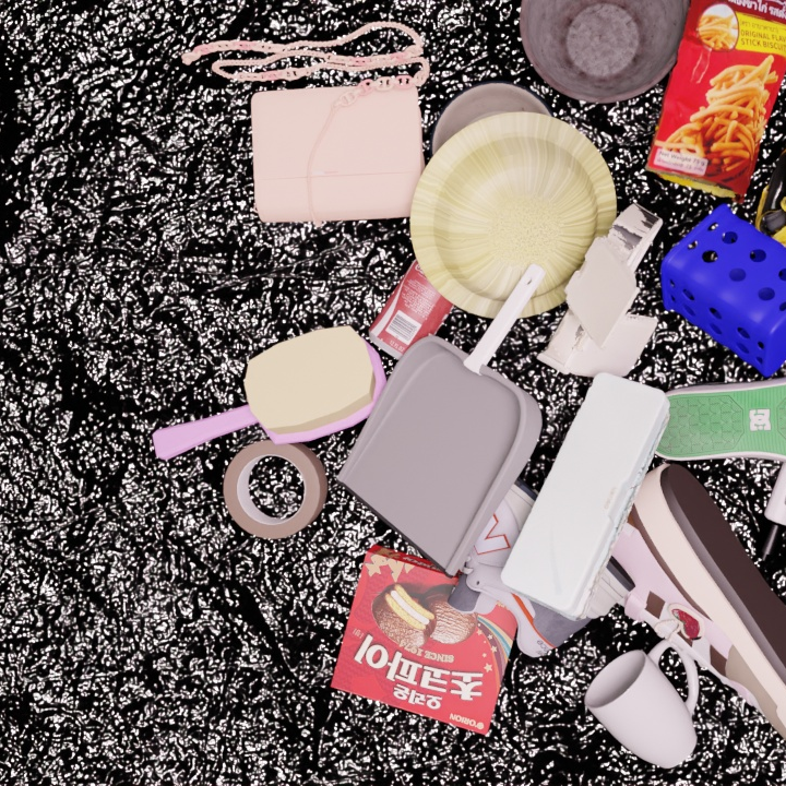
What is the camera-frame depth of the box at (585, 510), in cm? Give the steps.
Edges: (638, 382), (538, 602)
Actual size across the view ≈ 19.7 cm
Size in the image = √((638 − 538)² + (602 − 382)²) = 242 px
Focal length ≈ 1000 px
Depth = focal length × actual size ÷ size in the image = 1000 × 19.7 ÷ 242 = 81.4 cm
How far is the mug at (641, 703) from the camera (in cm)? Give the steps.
Edges: (664, 639), (664, 768)
Actual size across the view ≈ 11.7 cm
Size in the image = 768 − 639 = 129 px
Depth = focal length × actual size ÷ size in the image = 1000 × 11.7 ÷ 129 = 90.7 cm
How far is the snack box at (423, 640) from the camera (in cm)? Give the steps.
Edges: (348, 616), (507, 665)
Actual size across the view ≈ 15.7 cm
Size in the image = √((507 − 348)² + (665 − 616)²) = 166 px
Depth = focal length × actual size ÷ size in the image = 1000 × 15.7 ÷ 166 = 94.6 cm
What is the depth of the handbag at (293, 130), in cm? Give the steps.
Edges: (184, 62), (428, 62)
Actual size across the view ≈ 21.0 cm
Size in the image = 428 − 184 = 244 px
Depth = focal length × actual size ÷ size in the image = 1000 × 21.0 ÷ 244 = 86.1 cm
